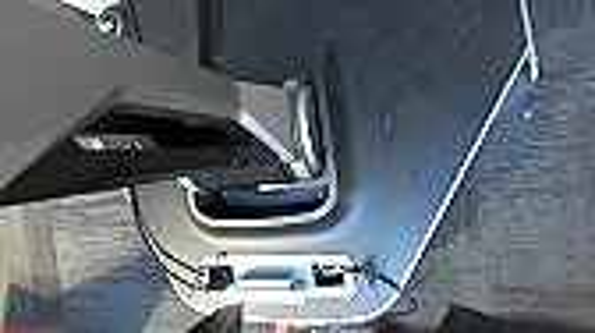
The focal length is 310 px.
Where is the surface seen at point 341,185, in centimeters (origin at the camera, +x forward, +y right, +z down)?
(39.5, 6.7, 2.1)

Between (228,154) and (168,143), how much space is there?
3.03 inches

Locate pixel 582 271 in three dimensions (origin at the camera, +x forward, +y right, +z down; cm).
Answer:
(56.0, 53.6, 18.6)

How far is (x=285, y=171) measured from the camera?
1.137 ft

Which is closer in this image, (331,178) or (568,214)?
(331,178)

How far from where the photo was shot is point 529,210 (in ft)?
1.911

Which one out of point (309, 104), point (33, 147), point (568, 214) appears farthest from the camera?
point (568, 214)

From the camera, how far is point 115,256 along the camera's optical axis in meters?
0.915

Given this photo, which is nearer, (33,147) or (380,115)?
(33,147)

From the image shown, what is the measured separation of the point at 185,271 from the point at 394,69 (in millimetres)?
410

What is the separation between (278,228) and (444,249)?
1.343 feet

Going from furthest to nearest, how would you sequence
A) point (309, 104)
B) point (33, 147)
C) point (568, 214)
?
point (568, 214) > point (309, 104) > point (33, 147)

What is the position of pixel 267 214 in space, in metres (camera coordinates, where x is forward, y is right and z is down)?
(0.426, -0.030, 0.062)

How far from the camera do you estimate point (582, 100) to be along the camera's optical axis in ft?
1.795

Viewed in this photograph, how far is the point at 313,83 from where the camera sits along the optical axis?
38.0 cm

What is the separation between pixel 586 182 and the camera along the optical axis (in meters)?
0.550

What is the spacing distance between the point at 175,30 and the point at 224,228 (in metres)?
0.333

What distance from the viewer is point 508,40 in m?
0.341

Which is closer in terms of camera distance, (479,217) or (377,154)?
(377,154)

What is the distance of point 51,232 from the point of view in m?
0.999

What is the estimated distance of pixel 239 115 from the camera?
0.847 ft

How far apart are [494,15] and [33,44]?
42.0 cm

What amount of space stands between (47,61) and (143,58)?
0.051 m
